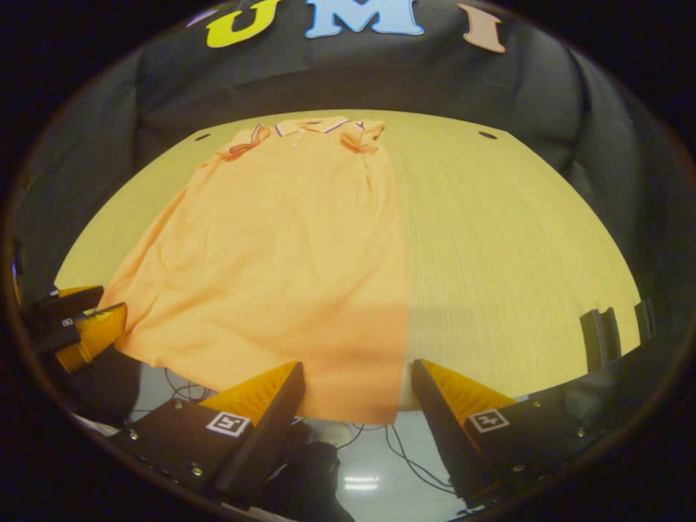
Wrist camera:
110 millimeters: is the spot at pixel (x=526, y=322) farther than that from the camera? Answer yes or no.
yes
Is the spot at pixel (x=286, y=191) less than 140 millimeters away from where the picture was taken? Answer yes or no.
no
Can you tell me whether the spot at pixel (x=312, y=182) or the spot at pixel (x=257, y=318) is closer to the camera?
spot at pixel (x=257, y=318)
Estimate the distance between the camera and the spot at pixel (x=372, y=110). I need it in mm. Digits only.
549
